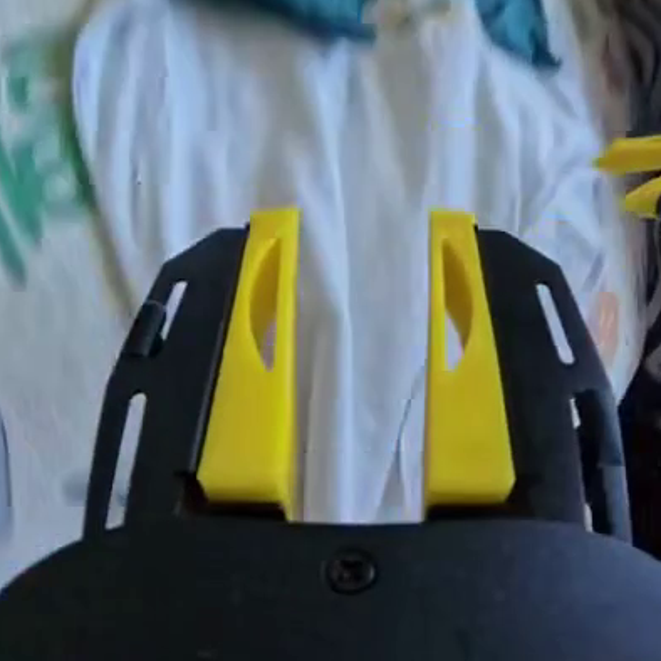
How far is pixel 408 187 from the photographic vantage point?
29.9cm

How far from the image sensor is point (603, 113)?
551 mm

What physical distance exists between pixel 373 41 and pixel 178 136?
15.1 cm

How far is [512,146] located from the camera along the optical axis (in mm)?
374

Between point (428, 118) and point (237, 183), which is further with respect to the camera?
point (428, 118)

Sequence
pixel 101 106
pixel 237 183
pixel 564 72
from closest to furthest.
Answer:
pixel 101 106
pixel 237 183
pixel 564 72

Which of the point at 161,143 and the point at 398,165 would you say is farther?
the point at 398,165

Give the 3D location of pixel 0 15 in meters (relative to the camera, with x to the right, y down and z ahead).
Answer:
(-0.156, -0.129, 0.152)

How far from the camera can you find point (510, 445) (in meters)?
0.071

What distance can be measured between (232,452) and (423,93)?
0.995 ft

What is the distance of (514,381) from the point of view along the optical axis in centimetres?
7.8

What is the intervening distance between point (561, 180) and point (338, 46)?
0.977 feet

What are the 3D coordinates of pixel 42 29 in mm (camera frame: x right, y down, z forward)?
(-138, -127, 164)

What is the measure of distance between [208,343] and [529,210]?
38.5 cm

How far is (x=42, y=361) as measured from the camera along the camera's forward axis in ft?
0.635

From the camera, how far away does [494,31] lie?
0.348 metres

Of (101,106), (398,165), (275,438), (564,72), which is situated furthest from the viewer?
(564,72)

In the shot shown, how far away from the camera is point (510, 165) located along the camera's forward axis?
373mm

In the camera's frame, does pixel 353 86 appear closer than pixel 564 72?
Yes

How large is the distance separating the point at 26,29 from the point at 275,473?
0.720 ft

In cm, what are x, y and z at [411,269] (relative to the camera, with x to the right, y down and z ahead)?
(5.4, -4.0, 30.9)

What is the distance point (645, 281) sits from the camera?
2.172ft

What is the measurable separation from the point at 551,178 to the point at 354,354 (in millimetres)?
288
